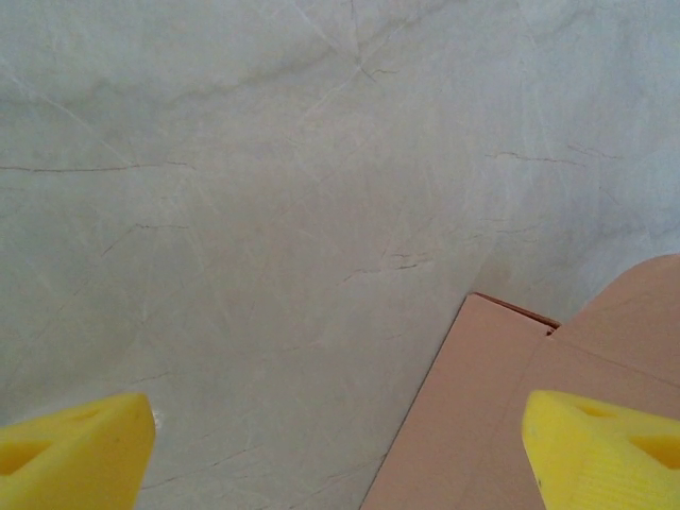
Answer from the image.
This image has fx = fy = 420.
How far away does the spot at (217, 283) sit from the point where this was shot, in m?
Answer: Around 0.116 metres.
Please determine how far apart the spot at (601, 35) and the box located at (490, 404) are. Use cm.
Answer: Around 16.8 centimetres.
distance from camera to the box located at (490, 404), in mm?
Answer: Around 143 millimetres.
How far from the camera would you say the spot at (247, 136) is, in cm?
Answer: Around 11.1 centimetres.
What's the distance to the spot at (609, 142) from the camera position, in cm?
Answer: Around 20.7 centimetres.
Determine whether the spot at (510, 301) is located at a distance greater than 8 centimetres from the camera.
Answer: Yes.
